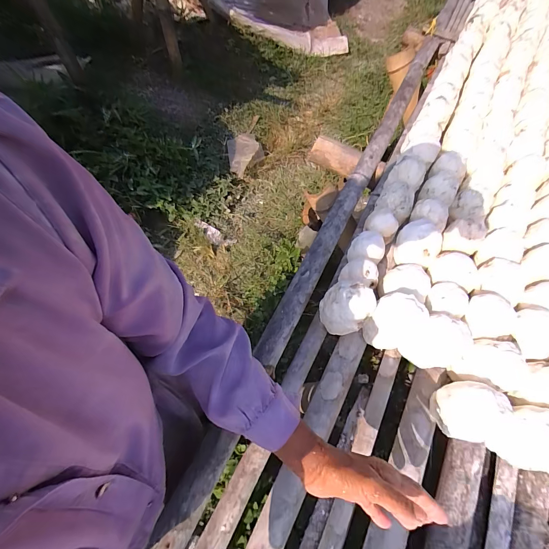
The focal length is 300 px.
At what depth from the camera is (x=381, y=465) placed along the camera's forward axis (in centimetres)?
33.5

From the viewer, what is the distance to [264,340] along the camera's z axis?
529mm

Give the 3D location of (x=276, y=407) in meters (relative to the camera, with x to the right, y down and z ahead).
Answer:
(0.002, 0.154, 0.351)

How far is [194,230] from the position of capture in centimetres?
139.5

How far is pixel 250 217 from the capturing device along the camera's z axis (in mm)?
1470

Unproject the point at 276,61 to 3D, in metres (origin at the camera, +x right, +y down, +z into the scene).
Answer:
(0.010, -1.183, 1.684)

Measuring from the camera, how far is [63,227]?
0.18m

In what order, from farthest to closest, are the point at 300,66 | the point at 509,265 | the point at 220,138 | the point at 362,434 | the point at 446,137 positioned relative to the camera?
the point at 300,66 → the point at 220,138 → the point at 446,137 → the point at 509,265 → the point at 362,434

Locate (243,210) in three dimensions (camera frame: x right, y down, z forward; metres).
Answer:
(-0.148, -0.308, 1.468)

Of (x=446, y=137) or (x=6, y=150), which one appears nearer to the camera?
(x=6, y=150)

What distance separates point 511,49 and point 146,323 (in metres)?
1.17

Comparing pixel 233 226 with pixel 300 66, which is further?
pixel 300 66

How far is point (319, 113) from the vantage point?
1.66 meters

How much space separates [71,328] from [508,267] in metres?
0.66

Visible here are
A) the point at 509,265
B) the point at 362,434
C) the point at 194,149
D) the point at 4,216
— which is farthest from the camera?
the point at 194,149

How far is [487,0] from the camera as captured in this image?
936mm

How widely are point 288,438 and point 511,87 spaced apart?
99.2cm

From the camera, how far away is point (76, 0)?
5.515 feet

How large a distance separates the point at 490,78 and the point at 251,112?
1.15m

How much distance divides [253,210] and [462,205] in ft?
3.33

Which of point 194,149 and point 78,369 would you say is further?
point 194,149

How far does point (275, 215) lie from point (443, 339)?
109.5cm

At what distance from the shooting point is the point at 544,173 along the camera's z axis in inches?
26.30
